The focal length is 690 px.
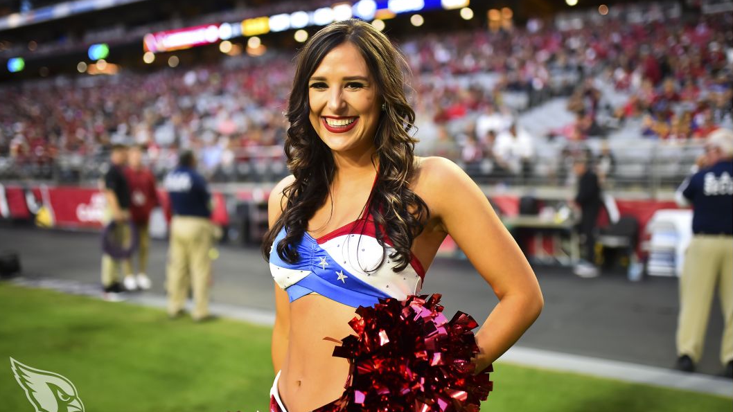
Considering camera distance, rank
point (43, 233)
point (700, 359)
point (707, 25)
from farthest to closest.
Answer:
point (43, 233) → point (707, 25) → point (700, 359)

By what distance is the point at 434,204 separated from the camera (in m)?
1.29

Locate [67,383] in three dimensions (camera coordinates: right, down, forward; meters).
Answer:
(-1.03, 0.61, 2.39)

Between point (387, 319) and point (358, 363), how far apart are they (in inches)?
3.3

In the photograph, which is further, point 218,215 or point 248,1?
point 248,1

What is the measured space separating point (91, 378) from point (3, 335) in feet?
5.11

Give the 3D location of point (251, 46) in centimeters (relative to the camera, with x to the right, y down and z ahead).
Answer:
(-326, -455, 1952)

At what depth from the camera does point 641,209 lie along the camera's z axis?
879cm

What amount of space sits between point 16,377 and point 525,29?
14486mm

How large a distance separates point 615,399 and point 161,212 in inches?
382

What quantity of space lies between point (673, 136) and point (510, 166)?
7.26 ft

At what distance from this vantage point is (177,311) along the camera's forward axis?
6.09m

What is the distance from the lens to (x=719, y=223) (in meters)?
4.52

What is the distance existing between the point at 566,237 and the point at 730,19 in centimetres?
318

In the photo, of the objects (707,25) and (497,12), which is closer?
(707,25)

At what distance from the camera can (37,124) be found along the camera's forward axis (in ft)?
44.7

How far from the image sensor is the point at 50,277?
8.16 metres

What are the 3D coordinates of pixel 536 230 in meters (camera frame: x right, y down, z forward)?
(2.28, 0.32, 9.29)

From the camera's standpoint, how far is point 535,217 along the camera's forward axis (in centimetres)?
929

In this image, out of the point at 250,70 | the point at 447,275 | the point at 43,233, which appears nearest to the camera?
the point at 447,275

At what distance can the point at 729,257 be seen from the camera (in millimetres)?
4496

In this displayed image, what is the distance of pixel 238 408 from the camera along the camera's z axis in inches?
146

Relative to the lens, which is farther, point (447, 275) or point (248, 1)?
point (248, 1)
